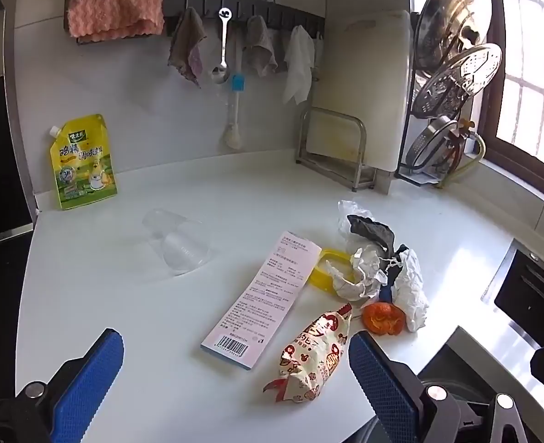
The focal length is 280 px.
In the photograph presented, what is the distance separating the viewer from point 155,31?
1.256ft

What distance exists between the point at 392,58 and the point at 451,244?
409mm

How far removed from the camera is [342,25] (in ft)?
1.93

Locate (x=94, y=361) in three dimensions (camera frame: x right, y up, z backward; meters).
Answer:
(-0.060, -0.047, -0.073)

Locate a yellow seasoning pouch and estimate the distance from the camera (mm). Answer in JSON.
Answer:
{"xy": [83, 162], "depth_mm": 456}

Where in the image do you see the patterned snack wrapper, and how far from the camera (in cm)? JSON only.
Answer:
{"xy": [310, 359], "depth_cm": 21.3}

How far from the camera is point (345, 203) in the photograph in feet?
1.44

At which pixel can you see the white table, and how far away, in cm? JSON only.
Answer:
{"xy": [145, 313], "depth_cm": 26.5}

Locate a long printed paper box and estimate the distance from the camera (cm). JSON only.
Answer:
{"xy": [260, 300], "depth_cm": 28.3}

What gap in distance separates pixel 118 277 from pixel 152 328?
0.10 m

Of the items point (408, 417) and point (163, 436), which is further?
point (163, 436)

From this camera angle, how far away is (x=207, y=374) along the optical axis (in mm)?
214

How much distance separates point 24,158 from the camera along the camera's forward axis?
37.2 cm

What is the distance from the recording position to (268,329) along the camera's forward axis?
248 mm

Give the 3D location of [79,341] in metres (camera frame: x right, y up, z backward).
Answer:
(-0.191, -0.117, -0.214)

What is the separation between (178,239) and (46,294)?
0.679 ft

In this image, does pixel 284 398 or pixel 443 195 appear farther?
pixel 443 195

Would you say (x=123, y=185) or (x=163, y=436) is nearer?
(x=163, y=436)

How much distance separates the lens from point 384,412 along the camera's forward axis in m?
0.07

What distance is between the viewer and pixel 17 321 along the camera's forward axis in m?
0.21

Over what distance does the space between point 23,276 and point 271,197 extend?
1.526ft

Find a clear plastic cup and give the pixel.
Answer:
(177, 244)
